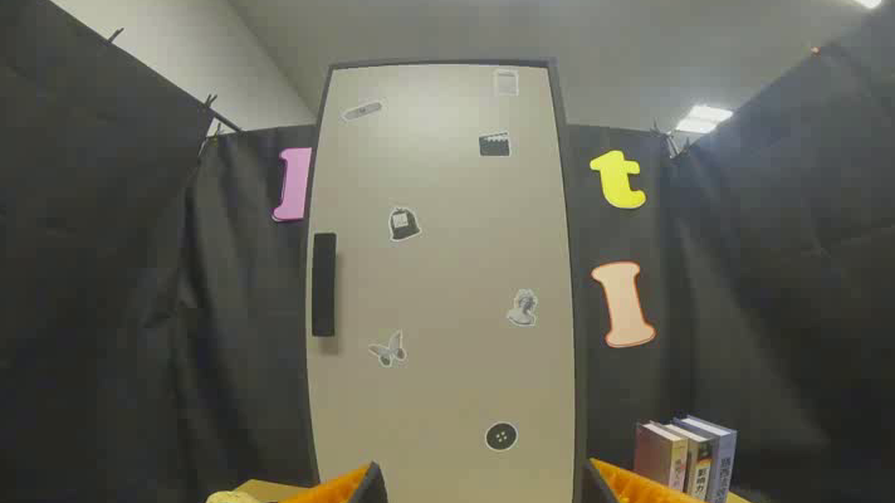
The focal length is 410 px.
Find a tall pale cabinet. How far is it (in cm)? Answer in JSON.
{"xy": [445, 296], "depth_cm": 51.3}
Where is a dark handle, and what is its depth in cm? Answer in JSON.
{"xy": [323, 286], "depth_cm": 49.5}
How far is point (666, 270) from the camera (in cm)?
142.8
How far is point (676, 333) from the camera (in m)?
1.336
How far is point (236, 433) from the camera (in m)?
1.103
